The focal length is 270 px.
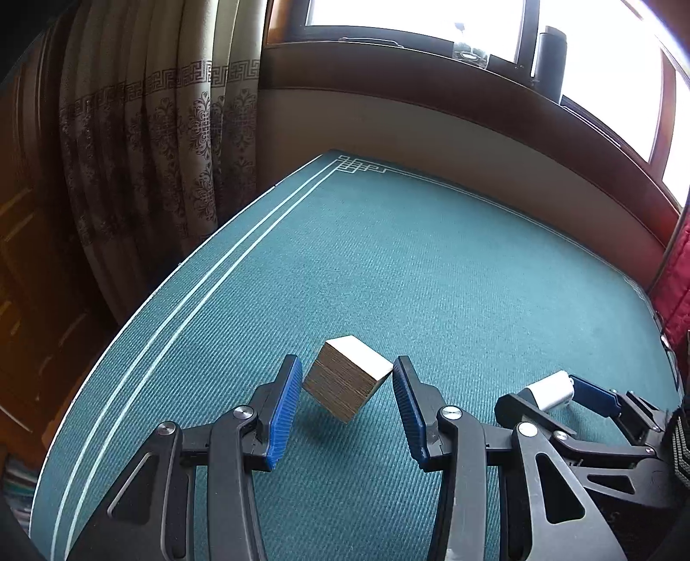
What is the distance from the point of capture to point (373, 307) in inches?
7.46

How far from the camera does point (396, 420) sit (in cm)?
13.4

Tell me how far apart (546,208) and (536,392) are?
46.4cm

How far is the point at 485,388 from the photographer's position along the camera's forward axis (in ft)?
0.498

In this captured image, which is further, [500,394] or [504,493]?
[500,394]

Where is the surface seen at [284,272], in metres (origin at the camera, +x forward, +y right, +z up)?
(0.203, -0.047, 0.016)

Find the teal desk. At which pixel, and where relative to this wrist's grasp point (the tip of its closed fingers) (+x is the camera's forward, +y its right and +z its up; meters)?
(431, 268), offset (0.101, 0.079, 0.057)

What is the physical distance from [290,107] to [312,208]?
0.359 meters

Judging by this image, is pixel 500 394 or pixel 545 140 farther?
pixel 545 140

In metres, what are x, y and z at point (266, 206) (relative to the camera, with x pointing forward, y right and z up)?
(0.272, -0.086, 0.095)

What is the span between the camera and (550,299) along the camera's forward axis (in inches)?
8.95

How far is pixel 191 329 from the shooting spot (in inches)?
6.06

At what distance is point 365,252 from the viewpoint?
23.4 centimetres

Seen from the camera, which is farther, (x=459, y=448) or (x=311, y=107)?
(x=311, y=107)

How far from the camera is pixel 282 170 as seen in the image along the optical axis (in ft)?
1.822

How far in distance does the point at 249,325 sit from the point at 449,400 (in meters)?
0.136

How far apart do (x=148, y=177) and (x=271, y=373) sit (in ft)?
2.394

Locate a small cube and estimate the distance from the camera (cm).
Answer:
(347, 383), 11.5 cm

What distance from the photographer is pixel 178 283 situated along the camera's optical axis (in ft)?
0.584
